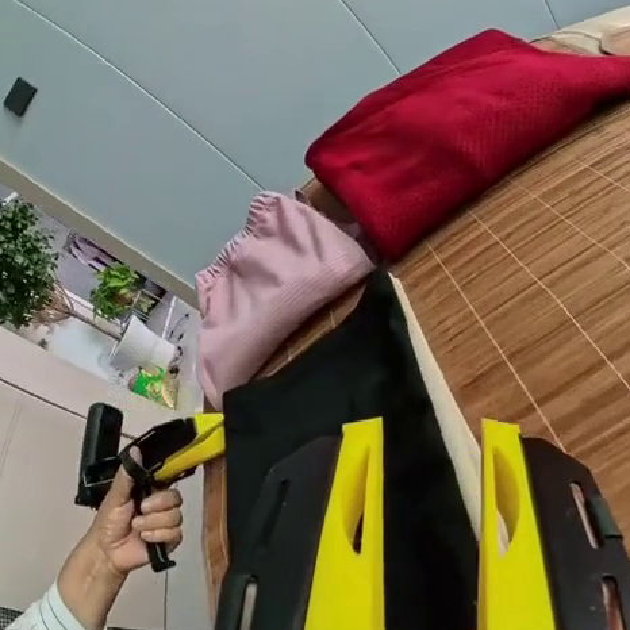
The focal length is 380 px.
Between the spot at 553,341 and the spot at 400,215, the nearer to the camera turns out to be the spot at 553,341.
Of the spot at 337,138 and the spot at 596,135, the one nearer the lens is the spot at 596,135.
Relative to the camera, the spot at 452,133 is deeper than the spot at 464,588 by 0.210 m.
The z-distance from the camera to the spot at 376,208 is 0.412 m.
The distance from the spot at 337,138 to the spot at 452,133 is 0.227 m.
